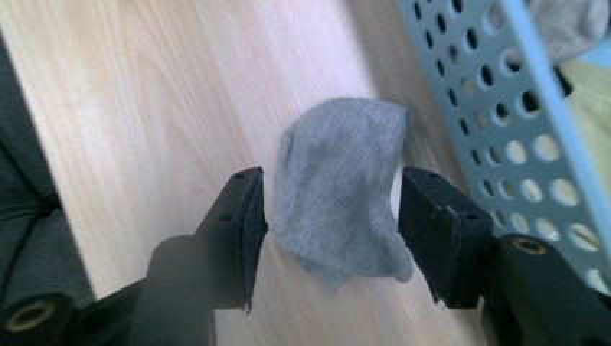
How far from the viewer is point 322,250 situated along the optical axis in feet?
0.441

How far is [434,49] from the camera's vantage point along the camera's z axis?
14.7 centimetres

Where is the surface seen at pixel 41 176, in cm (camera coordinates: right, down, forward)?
(-25.3, 0.4, 29.8)

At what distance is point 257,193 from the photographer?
0.300 feet

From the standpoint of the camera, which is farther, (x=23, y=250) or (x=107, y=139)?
(x=23, y=250)

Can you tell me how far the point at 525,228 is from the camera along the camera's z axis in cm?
12.7

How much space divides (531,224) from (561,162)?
3.9 centimetres

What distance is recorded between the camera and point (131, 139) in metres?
0.175

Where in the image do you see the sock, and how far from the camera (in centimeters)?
(339, 195), 13.7 centimeters

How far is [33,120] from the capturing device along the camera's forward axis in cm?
17.7

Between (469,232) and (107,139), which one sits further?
(107,139)

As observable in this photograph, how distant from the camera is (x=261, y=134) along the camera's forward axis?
0.173 meters

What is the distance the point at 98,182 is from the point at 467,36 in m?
0.195

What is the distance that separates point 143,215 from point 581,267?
194 mm

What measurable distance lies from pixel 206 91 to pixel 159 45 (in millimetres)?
39

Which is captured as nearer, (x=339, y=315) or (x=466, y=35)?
(x=466, y=35)

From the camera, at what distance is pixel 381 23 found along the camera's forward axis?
6.80 inches

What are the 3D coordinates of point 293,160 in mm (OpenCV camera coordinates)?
(-5, -5, 143)
